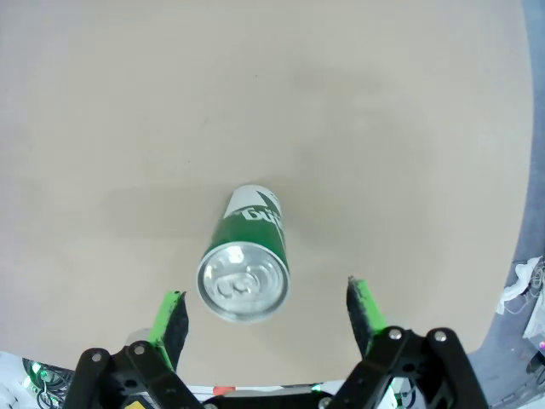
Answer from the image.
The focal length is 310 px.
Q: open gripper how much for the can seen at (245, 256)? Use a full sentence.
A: A gripper closing on the can seen at (245, 256) needs an opening of about 44 millimeters.
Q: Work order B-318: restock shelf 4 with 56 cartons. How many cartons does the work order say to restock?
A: The work order says to restock 56 cartons.
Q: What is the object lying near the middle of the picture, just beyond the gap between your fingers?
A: A green and white drink can
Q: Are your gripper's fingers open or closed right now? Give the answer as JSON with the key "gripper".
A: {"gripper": "open"}
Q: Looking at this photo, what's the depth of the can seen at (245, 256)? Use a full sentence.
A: Seen from the camera, the can seen at (245, 256) lies at a depth of 160 millimeters.
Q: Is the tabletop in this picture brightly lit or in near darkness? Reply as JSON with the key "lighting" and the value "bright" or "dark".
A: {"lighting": "bright"}
